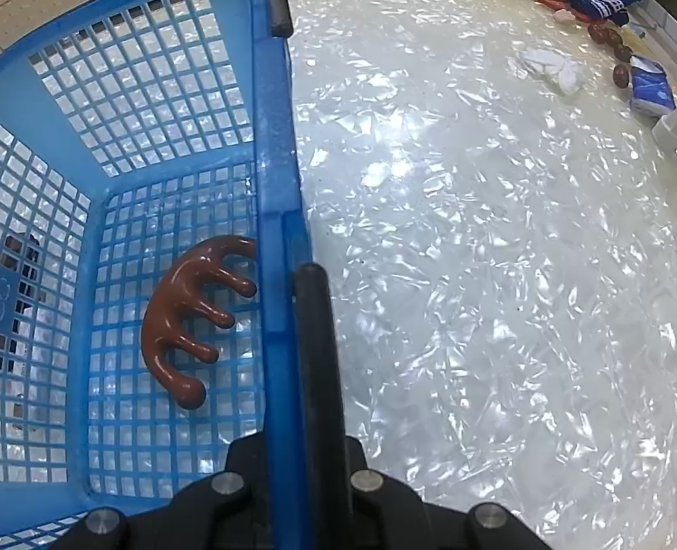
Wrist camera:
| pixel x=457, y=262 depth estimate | 9 inches |
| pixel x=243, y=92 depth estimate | 8 inches |
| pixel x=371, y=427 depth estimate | 7 inches |
